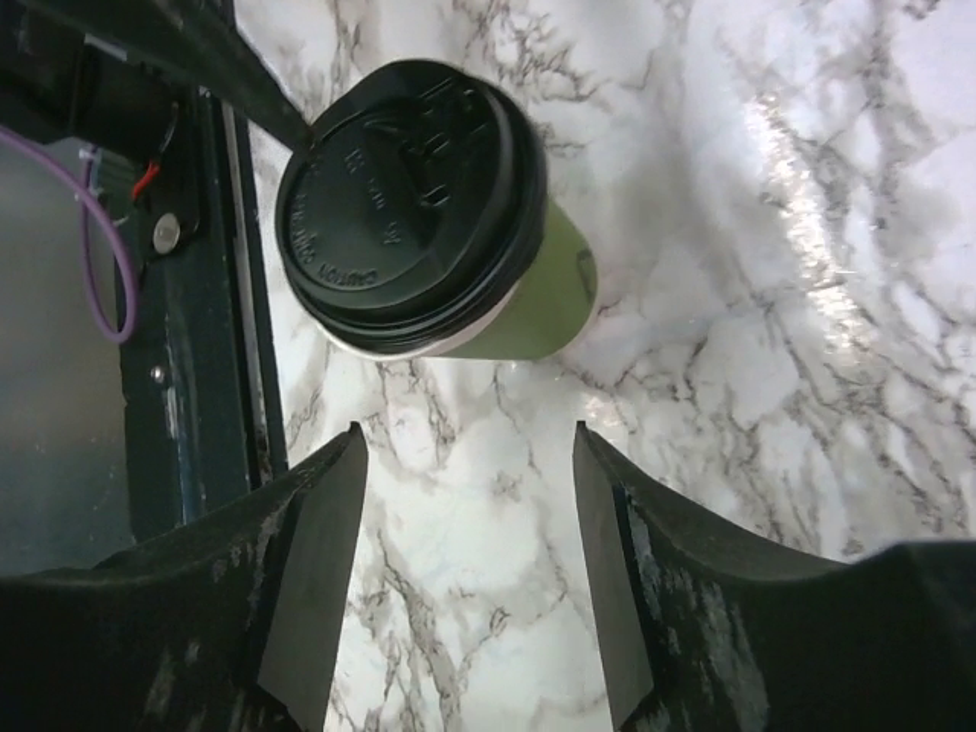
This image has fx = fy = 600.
Q: gripper has to go right for the black lid near (412, 209)? Write 1 for yes and 0 for no.
A: 0
Q: Would the hand remain short of the black lid near (412, 209) following a 3.3 cm forward move along its axis? Write 1 for yes and 0 for no.
A: 1
